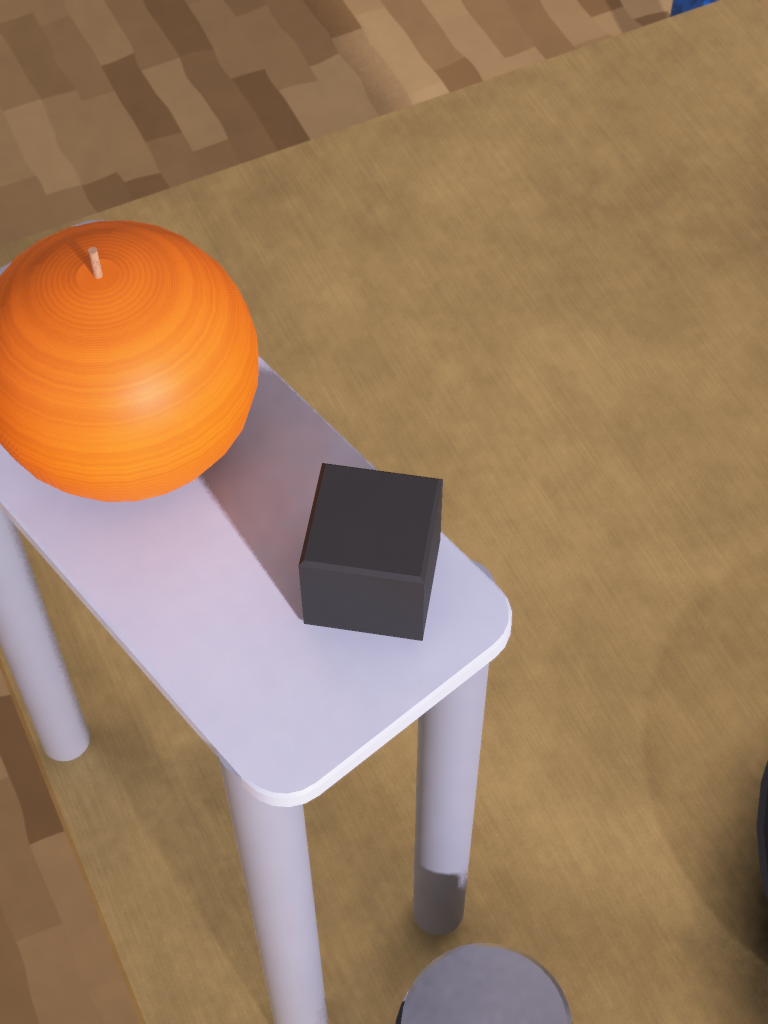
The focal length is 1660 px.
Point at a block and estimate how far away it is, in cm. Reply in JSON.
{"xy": [371, 551], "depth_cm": 46.0}
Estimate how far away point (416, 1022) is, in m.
0.600
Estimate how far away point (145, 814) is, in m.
0.752
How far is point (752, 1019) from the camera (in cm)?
70.0
